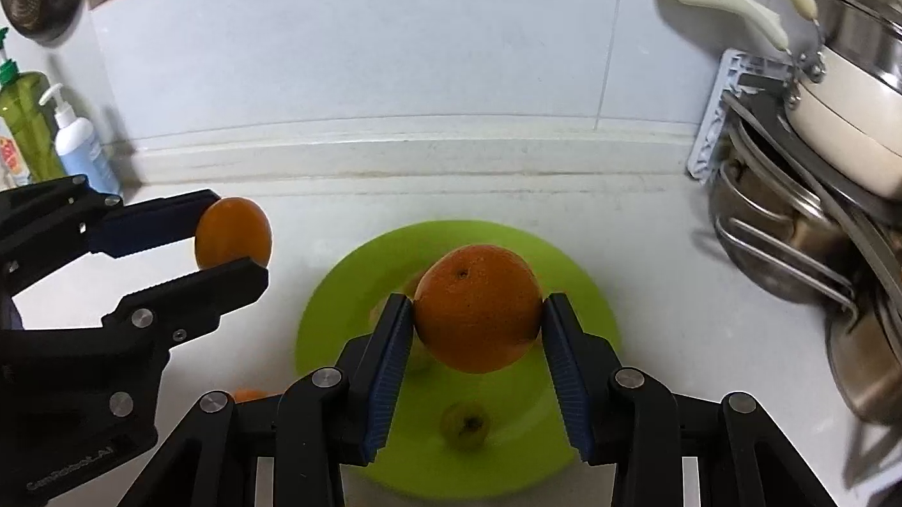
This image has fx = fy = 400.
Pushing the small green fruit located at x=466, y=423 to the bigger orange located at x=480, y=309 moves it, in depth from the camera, closer
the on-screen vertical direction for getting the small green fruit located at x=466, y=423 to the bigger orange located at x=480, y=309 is up
